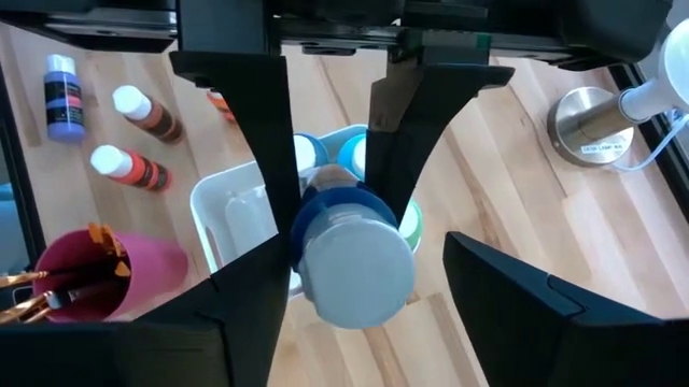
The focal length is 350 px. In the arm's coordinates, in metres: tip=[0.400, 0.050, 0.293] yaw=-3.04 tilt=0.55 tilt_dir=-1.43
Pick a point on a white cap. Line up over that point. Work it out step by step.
White cap: at (132, 102)
Where the gripper would land: (377, 249)
Gap right in the image ≈ -0.211 m
Gap up in the image ≈ 0.138 m
Image right, in the arm's axes = (cos(yaw), sin(yaw)) = (cos(-3.04), sin(-3.04)) = (-0.995, -0.101)
Image up, in the arm's axes = (-sin(yaw), cos(yaw)) = (0.101, -0.995)
Move = gap right · image right + gap up · image up = -0.211 · (-0.995, -0.101) + 0.138 · (0.101, -0.995) = (0.224, -0.116) m
New position = tip + move = (0.400, 0.050) + (0.224, -0.116) = (0.624, -0.066) m
Distance to move = √(0.224² + (-0.116)²) = 0.252 m
Lined up before the move (within 0.02 m)? 0.252 ≥ 0.02, so no
